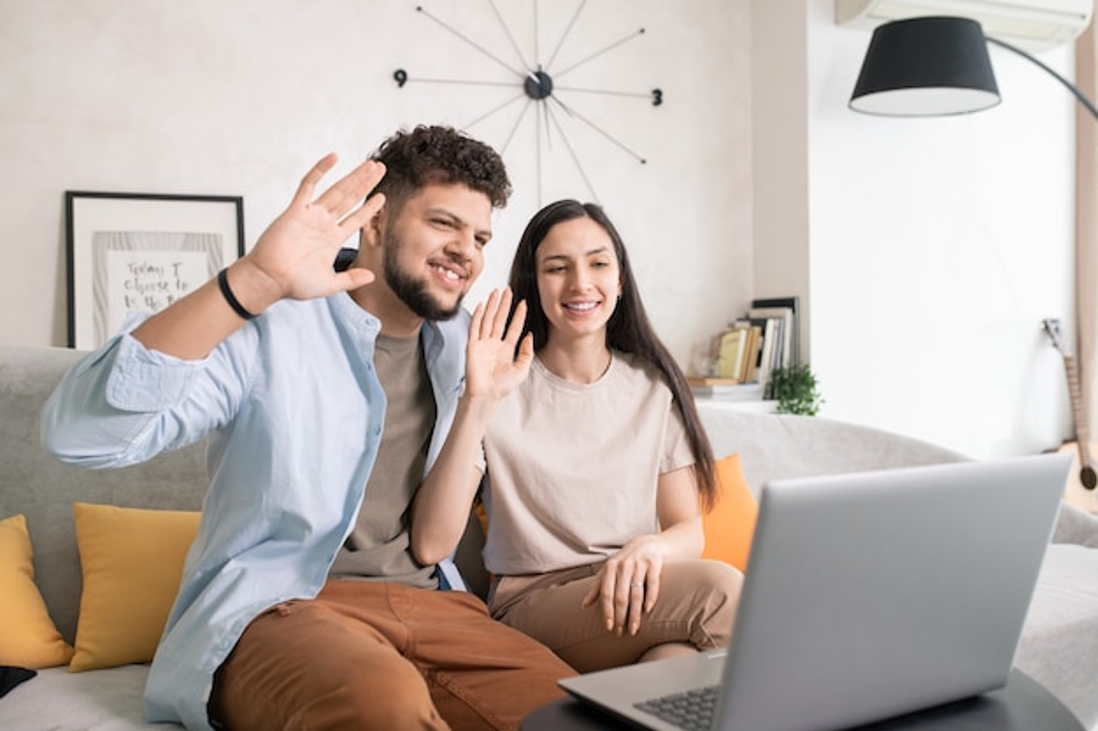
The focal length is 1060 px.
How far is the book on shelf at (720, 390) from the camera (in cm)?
386.5
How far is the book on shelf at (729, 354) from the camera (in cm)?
395.9
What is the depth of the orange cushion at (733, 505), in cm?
230.3
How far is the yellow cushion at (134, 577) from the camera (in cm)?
187.8
